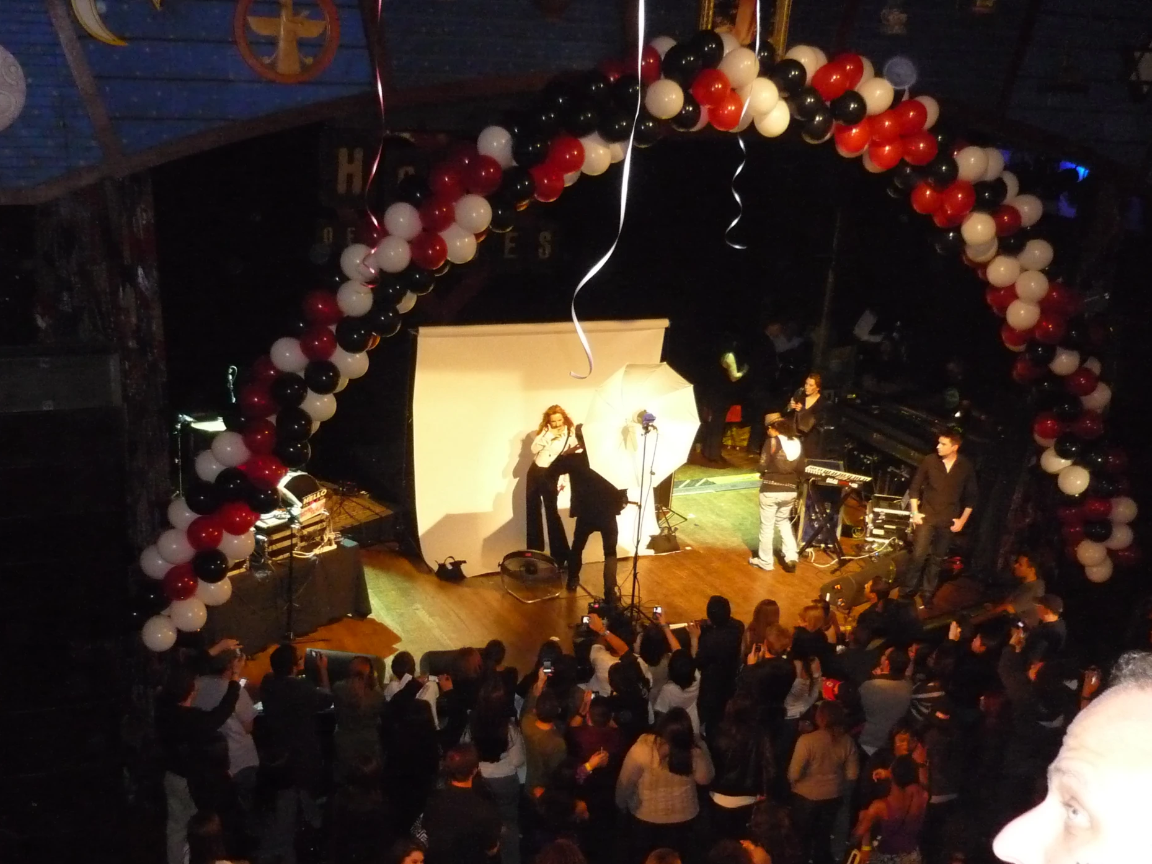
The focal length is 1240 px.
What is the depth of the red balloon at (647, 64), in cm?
646.1
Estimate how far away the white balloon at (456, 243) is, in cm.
656.2
